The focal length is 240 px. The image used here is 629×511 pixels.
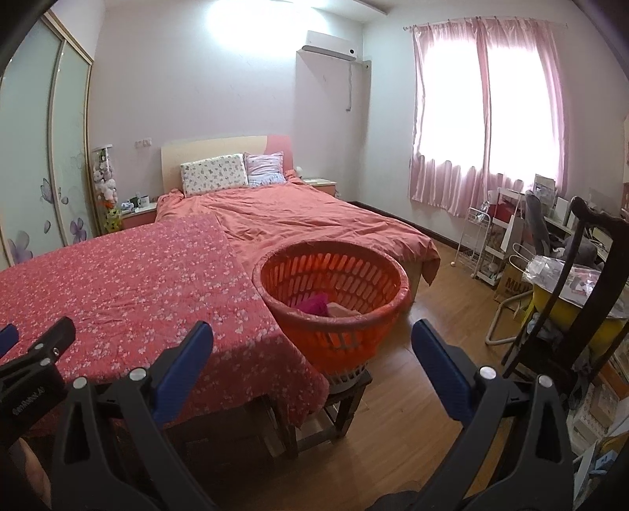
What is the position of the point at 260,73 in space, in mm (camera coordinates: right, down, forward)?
(-600, -2108, 2134)

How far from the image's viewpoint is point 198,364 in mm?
89

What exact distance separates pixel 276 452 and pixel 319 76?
11.594 ft

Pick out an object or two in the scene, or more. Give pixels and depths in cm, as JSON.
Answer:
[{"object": "small dark stool", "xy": [346, 393], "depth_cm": 49.6}]

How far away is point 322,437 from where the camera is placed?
68.6 centimetres

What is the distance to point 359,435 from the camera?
732mm

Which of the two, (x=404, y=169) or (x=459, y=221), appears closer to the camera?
(x=459, y=221)

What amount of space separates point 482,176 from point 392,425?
214.6 centimetres

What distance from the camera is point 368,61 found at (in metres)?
2.53

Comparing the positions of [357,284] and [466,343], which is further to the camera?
[466,343]

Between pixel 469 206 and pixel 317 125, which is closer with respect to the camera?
pixel 469 206

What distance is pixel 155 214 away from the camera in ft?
6.22

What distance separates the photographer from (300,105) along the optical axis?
2.54 m

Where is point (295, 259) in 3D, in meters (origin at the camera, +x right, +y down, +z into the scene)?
(-0.039, 0.003, 0.536)

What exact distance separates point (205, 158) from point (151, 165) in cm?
61.5

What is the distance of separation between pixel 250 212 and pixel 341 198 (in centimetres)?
202.2

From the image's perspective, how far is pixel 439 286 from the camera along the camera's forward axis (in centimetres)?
165.4

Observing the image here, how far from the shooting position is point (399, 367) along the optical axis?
1.03 m
